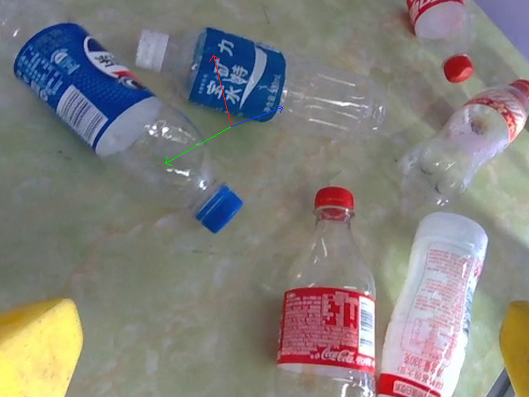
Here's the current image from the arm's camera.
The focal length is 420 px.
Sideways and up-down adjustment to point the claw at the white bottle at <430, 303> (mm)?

right: 100 / down: 161

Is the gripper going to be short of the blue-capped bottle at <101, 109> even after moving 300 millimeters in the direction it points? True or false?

false

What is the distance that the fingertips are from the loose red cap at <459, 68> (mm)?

441

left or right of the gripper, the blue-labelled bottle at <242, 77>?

left

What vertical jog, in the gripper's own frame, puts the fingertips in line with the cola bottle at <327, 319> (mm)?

down: 134

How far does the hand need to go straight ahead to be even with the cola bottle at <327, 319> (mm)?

108

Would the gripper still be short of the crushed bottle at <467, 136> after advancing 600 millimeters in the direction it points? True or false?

false

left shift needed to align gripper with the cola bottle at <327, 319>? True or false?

false

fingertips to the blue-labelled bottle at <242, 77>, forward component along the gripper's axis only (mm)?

243

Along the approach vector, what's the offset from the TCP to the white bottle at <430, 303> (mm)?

146

